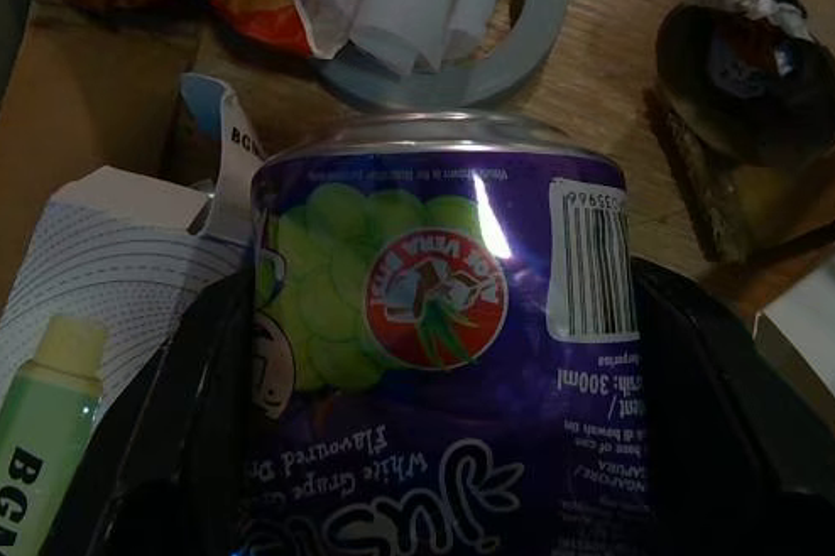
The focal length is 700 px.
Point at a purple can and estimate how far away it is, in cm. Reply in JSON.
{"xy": [448, 443], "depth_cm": 7.7}
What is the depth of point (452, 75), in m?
0.160
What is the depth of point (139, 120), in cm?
14.3
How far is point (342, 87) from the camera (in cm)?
15.4
